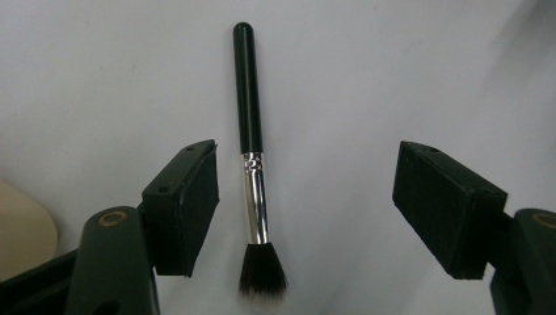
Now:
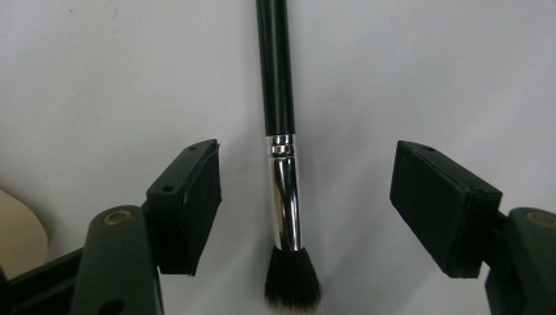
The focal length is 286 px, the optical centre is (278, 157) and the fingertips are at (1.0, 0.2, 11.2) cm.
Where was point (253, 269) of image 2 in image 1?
[230, 270]
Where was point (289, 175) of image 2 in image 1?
[259, 184]
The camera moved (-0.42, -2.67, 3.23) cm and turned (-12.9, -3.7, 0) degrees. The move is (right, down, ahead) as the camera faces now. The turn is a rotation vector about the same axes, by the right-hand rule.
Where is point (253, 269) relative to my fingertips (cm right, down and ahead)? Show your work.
Match in image 1: (230, 270)
Lens distortion: small
Without the rotation = (230, 270) rotated by (12.9, 3.7, 0) degrees = (251, 200)
Shift in y = 200 − 269 = -69 px
Pixels from centre = 200 − 157 = 43 px
Depth = (focal length × move down − pixels from centre × move ahead) / shift = (286 × (-2.67) − 43 × 3.23) / (-69) = (-763.62 − 138.89) / (-69) = -902.51 / (-69) = 13.1 cm
Right of the camera = (x − centre x) × depth / focal length = (253 − 278) × 13.1 / 286 = -1.1 cm
Down from the camera = (y − centre y) × depth / focal length = (269 − 157) × 13.1 / 286 = 5.1 cm
Offset = (right, down, depth) − fingertips = (-1.1, 5.1, 13.1) − (1.0, 0.2, 11.2) = (-2.1, 4.9, 1.9) cm
Between the fingers? no
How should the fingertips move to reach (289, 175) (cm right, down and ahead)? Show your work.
Match in image 1: (259, 184)
Lens distortion: small
Without the rotation = (259, 184) rotated by (12.9, 3.7, 0) degrees = (278, 119)
Shift in y = 119 − 175 = -56 px
Pixels from centre = 119 − 157 = -38 px
Depth = (focal length × move down − pixels from centre × move ahead) / shift = (286 × (-2.67) − (-38) × 3.23) / (-56) = (-763.62 − (-122.74)) / (-56) = -640.88 / (-56) = 11.4 cm
Right of the camera = (x − centre x) × depth / focal length = (289 − 278) × 11.4 / 286 = 0.4 cm
Down from the camera = (y − centre y) × depth / focal length = (175 − 157) × 11.4 / 286 = 0.7 cm
Offset = (right, down, depth) − fingertips = (0.4, 0.7, 11.4) − (1.0, 0.2, 11.2) = (-0.6, 0.5, 0.2) cm
Between the fingers? yes
